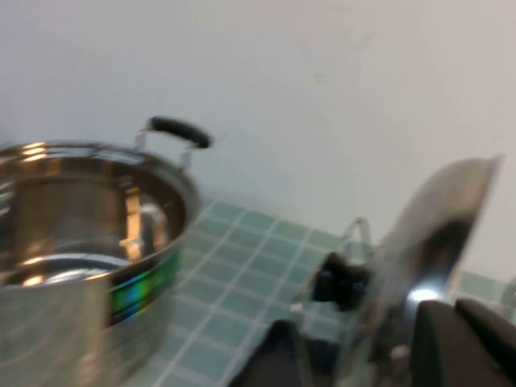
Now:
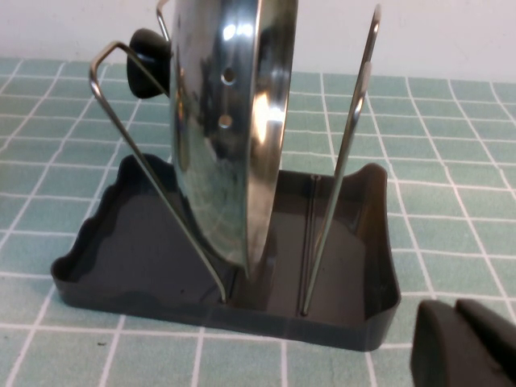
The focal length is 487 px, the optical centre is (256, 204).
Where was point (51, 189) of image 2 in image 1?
[210, 332]
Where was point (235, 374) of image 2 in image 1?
out of view
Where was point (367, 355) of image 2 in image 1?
out of view
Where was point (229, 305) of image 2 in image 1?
out of view
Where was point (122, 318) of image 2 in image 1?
out of view
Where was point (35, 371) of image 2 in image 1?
out of view
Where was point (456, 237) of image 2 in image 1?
out of view
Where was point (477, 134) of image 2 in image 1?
out of view
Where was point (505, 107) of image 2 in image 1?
out of view
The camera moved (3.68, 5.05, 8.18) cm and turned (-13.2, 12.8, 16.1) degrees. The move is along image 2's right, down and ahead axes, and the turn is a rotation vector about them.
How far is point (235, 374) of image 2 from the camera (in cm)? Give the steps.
Match in image 1: out of view, so can't triangulate
Depth ≈ 29.4 cm
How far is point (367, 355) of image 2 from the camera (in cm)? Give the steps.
Match in image 1: out of view, so can't triangulate
Depth ≈ 31.2 cm
